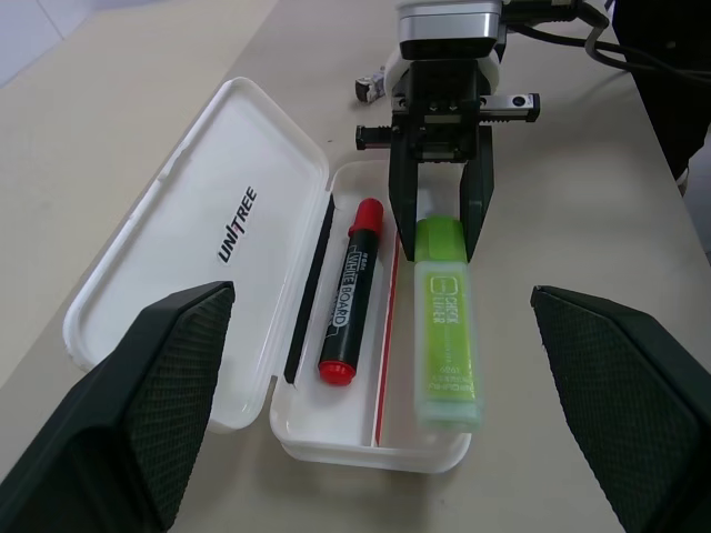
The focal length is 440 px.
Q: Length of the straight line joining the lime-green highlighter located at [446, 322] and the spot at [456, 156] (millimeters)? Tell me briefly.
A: Roughly 92 millimetres in a straight line.
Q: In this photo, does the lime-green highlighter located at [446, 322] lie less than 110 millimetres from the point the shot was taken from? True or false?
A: False
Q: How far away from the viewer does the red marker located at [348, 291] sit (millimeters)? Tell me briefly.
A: Approximately 235 millimetres.
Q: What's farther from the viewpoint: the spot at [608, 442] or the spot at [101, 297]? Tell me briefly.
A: The spot at [101, 297], by depth.
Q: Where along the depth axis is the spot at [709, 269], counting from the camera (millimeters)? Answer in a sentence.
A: Its depth is about 216 millimetres.
